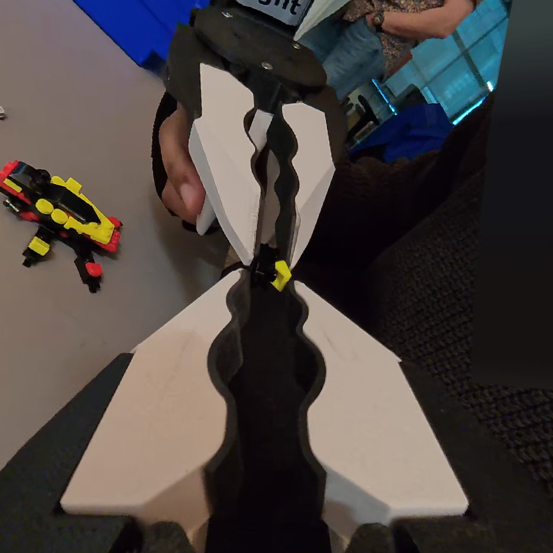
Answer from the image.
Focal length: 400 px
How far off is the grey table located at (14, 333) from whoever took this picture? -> Approximately 18.2 cm.
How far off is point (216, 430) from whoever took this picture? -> Approximately 7.4 cm.
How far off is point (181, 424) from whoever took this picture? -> Approximately 7.5 cm.
